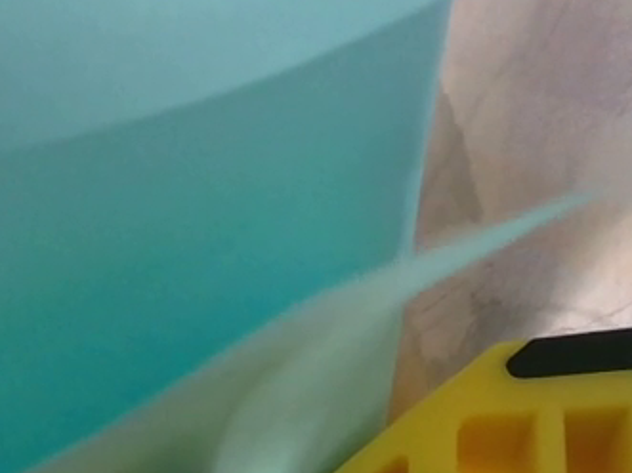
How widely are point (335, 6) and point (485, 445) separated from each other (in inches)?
2.57

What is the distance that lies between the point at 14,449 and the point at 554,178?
0.311 ft

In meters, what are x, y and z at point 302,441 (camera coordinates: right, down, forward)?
(-0.002, 0.028, 0.103)

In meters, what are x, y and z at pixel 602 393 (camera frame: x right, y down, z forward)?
(0.036, 0.020, 0.101)

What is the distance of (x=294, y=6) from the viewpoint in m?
0.071

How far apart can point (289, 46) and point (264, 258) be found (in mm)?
23

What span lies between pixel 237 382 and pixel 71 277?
3.0 centimetres

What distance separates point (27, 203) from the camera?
2.26 inches

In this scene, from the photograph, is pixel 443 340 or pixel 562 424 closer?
pixel 562 424

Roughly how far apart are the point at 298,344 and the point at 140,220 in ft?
0.109

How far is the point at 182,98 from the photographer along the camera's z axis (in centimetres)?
6.5

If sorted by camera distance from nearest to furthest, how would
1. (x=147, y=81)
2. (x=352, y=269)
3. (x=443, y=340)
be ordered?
(x=147, y=81), (x=352, y=269), (x=443, y=340)

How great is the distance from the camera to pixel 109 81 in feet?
0.194

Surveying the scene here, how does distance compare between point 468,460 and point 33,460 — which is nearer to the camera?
point 33,460

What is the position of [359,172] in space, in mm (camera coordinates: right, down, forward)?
(5, -7, 89)

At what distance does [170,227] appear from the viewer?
7.0cm

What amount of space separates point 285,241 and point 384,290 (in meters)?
0.024

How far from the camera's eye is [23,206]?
57 millimetres

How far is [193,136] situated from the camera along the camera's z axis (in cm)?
6.8

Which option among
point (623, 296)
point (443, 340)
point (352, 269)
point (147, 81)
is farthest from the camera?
point (623, 296)

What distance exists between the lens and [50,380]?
0.066 m

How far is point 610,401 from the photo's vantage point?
0.099 meters

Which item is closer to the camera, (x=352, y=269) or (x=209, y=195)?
(x=209, y=195)
